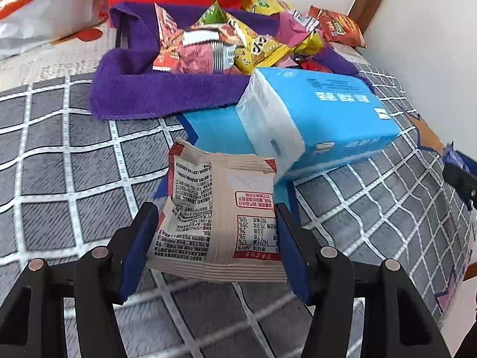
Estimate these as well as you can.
- If the blue tissue pack at (315,121) marks the destination, how far should the beige snack packet at (216,228) travel left/right, up/down and forward/back as the camera sees it? (Unit: inches) Use signs: + is right and down and forward.
= (2.8, -2.1, 2.2)
- width of the beige snack packet less than 1.5 inches?
= nope
